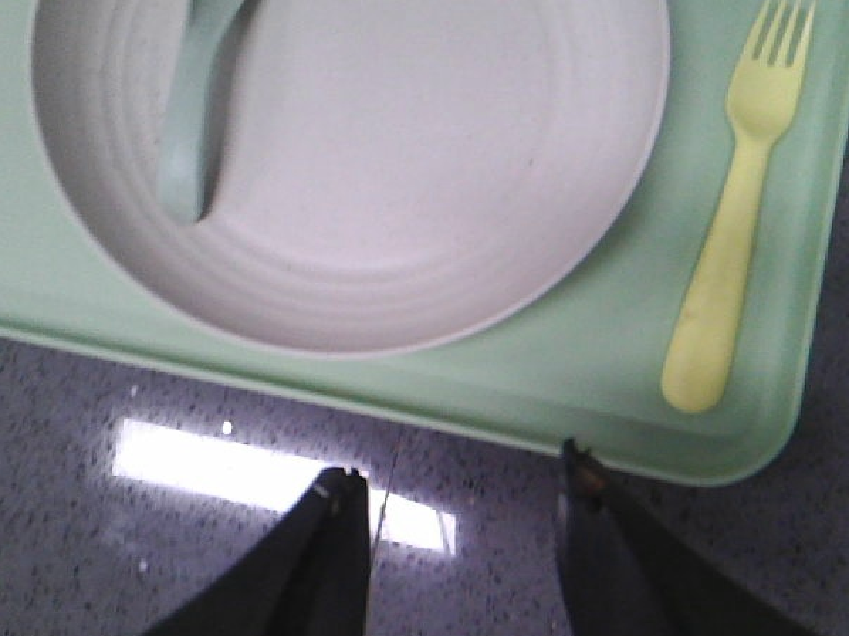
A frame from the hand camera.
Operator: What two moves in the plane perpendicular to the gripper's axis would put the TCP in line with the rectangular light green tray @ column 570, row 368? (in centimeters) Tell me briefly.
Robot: It's 4.2 cm to the right and 3.7 cm down.
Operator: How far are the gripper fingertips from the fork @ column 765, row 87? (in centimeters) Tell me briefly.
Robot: 22.2 cm.
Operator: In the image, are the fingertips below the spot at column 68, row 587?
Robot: No.
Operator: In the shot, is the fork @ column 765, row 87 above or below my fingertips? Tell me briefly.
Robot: The fork @ column 765, row 87 appears above the fingertips in the shot.
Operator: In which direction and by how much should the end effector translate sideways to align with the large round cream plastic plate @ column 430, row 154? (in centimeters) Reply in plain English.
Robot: Roughly 1.1 cm to the left for the large round cream plastic plate @ column 430, row 154.
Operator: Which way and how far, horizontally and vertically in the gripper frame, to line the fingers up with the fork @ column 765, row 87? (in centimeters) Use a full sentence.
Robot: Move the gripper 11.5 cm to the right and 6.1 cm up.
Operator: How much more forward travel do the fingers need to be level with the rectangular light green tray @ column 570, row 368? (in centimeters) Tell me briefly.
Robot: 14.2 cm or so.
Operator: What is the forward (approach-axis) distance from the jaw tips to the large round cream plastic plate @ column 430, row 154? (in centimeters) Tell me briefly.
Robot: 17.8 cm along the approach axis.
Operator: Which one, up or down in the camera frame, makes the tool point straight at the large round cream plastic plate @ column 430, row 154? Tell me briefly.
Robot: That's a move up.
